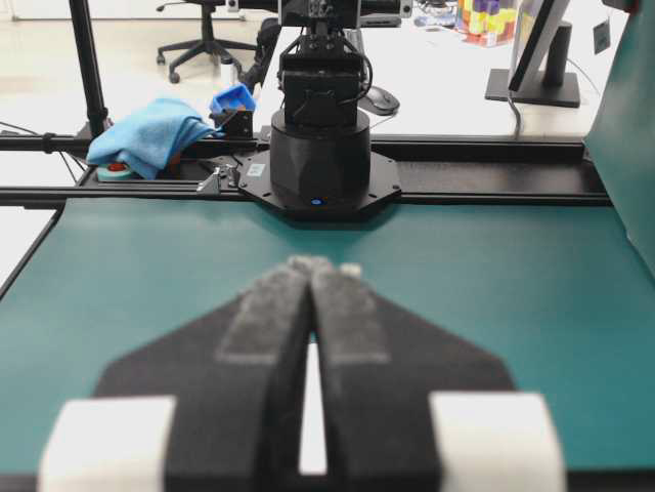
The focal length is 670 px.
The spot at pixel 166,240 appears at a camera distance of 0.755m.
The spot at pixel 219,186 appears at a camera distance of 0.858m.
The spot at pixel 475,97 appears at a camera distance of 1.296m.
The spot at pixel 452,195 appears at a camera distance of 0.866m.
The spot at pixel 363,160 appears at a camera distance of 0.779m.
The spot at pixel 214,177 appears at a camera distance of 0.842m.
